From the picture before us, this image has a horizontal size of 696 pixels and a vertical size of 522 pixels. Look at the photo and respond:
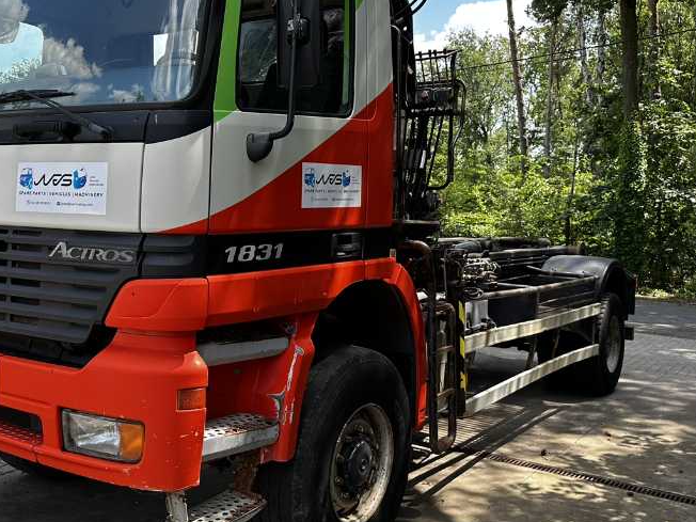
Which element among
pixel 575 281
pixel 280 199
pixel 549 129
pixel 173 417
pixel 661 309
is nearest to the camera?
pixel 173 417

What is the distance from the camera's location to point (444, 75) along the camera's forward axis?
5.12 meters

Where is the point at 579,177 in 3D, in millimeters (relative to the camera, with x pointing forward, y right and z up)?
(20715, 6042, 2200)

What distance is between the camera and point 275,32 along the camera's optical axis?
3140 millimetres

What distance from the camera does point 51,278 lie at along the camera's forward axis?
308 centimetres

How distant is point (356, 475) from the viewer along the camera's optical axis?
12.6ft

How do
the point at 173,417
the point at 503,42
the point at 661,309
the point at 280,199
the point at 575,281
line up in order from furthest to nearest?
the point at 503,42, the point at 661,309, the point at 575,281, the point at 280,199, the point at 173,417

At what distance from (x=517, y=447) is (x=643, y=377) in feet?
11.1

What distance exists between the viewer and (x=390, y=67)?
415 cm

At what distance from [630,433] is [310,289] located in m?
4.10

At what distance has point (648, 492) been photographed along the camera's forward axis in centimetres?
519

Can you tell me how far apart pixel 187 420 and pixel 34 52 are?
181cm

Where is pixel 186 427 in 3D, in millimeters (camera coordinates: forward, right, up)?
(2854, -594, -609)

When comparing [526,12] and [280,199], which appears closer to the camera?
[280,199]

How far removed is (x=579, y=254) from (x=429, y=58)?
454 cm

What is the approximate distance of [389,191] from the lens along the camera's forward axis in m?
4.19

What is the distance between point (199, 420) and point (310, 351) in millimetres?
715

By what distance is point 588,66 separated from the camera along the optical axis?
37055mm

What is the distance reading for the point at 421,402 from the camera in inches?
177

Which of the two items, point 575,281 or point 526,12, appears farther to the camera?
point 526,12

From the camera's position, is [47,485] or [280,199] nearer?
[280,199]

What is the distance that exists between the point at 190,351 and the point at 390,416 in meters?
1.46

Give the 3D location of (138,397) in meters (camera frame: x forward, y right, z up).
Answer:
(2.82, -0.76, -0.50)
